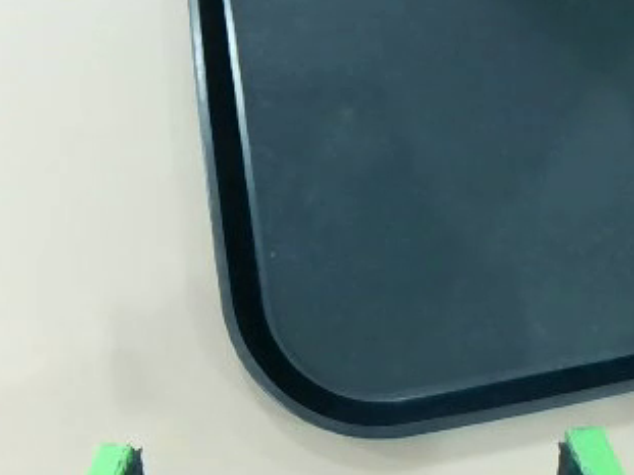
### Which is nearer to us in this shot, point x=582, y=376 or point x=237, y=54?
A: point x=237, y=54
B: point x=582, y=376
B

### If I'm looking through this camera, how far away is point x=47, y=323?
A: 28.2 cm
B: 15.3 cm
A

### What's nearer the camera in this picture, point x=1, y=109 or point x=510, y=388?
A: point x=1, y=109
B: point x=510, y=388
B

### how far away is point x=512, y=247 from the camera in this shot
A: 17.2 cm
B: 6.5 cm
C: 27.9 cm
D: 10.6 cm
C

